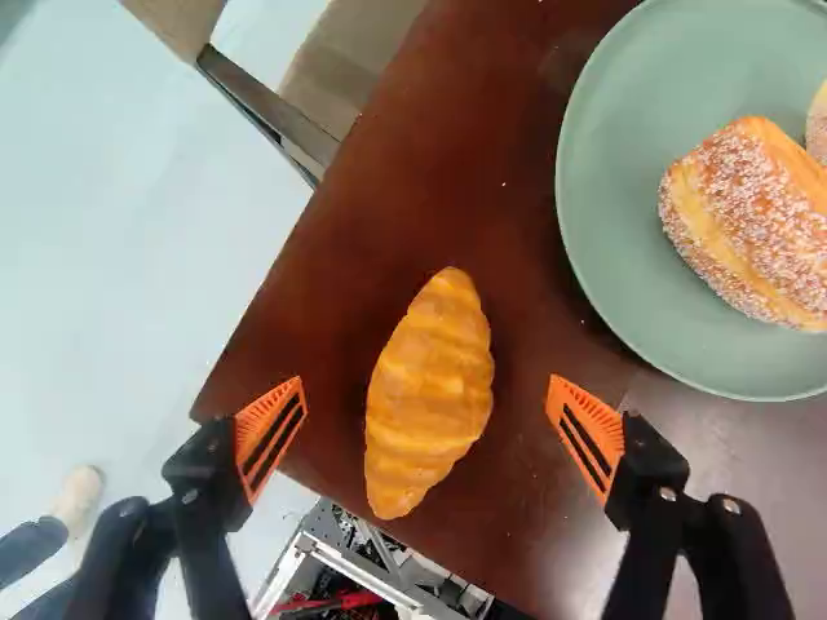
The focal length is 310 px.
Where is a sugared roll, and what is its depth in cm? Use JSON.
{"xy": [747, 220], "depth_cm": 14.1}
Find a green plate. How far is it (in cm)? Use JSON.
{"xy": [601, 195], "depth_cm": 18.6}
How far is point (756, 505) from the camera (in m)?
0.195
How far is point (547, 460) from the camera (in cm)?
19.6
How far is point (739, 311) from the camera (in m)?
0.182
